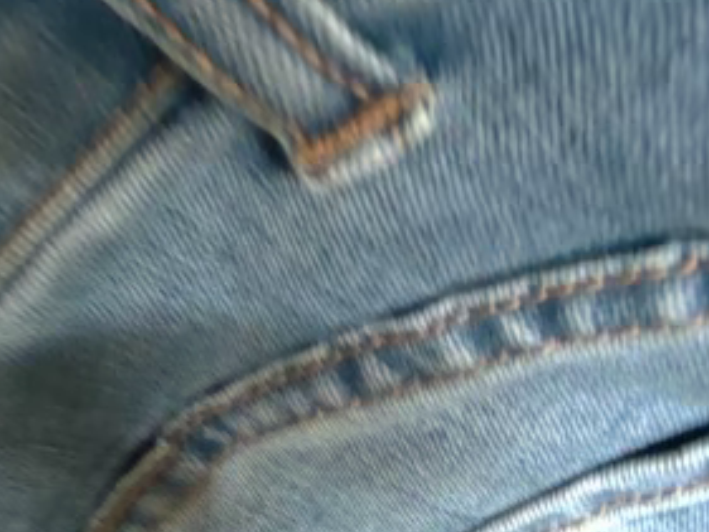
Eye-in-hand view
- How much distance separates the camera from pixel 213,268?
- About 4.9 inches.
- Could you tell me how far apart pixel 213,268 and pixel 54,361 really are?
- About 1.2 inches.
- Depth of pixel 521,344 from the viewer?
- About 5.3 inches.
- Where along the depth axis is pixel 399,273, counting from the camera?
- About 5.1 inches.
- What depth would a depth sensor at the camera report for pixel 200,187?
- About 4.8 inches.
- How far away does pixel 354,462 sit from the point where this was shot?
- About 5.4 inches.
